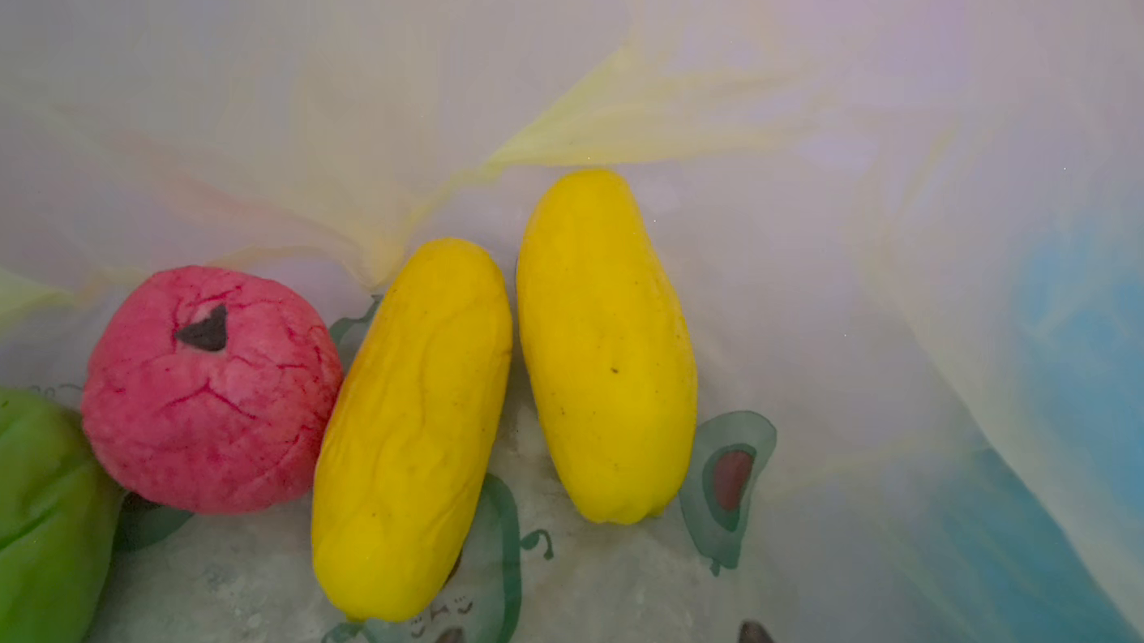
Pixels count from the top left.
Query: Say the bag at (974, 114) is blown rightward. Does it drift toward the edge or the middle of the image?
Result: the edge
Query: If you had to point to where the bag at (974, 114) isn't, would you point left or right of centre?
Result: left
